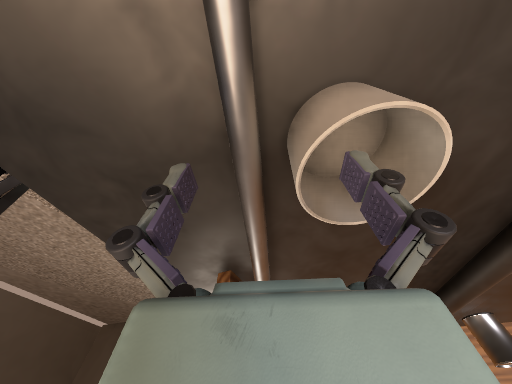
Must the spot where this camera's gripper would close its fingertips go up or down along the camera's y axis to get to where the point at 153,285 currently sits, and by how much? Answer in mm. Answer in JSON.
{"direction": "down", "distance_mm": 52}

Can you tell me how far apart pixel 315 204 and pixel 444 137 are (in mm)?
83

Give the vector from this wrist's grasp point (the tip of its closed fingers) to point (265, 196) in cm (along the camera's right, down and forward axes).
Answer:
(0.3, 2.1, 7.8)

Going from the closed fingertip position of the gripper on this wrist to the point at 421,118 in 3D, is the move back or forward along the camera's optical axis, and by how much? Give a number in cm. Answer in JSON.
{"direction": "back", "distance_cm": 2.7}

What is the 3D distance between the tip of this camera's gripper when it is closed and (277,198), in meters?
0.085

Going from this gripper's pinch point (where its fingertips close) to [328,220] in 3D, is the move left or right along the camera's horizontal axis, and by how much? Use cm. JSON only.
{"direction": "right", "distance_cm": 4.7}

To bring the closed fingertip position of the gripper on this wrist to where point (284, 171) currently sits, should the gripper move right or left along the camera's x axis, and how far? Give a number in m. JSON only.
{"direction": "right", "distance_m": 0.021}

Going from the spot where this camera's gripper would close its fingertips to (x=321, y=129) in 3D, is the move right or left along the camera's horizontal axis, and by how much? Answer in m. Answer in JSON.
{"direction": "right", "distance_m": 0.029}

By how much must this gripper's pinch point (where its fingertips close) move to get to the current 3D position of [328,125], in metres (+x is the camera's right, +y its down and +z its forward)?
(0.031, -0.020, -0.036)

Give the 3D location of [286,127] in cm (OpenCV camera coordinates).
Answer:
(2.7, -5.6, 16.7)

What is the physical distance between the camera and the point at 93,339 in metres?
2.957

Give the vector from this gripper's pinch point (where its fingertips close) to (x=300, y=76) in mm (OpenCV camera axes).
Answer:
(25, -70, 3)

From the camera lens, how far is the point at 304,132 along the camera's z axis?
124 mm

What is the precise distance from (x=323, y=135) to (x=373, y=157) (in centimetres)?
10.1

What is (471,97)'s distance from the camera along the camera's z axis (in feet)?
0.496

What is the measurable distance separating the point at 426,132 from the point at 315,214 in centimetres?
8.4

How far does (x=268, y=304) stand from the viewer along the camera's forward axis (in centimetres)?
4.6

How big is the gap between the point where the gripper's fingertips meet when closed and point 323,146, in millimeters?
67

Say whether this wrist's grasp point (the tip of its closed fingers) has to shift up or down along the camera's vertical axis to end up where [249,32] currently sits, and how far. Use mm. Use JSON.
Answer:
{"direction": "up", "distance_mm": 79}

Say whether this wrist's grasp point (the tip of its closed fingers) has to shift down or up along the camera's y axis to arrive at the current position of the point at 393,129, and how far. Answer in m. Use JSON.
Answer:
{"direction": "up", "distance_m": 0.034}
